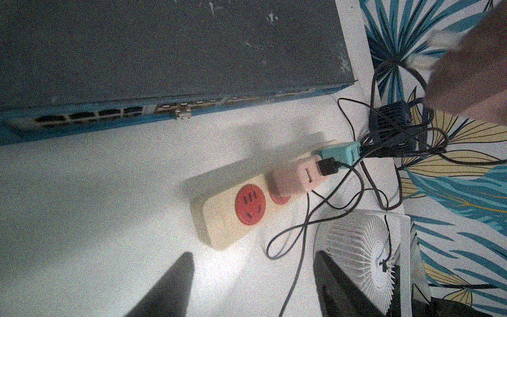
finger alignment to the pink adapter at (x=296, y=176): Right by 4 centimeters, then up by 0 centimeters
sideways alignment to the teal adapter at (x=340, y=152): Right by 10 centimeters
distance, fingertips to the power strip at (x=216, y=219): 7 centimeters
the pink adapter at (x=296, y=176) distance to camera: 16 centimeters
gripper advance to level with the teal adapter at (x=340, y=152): 13 centimeters
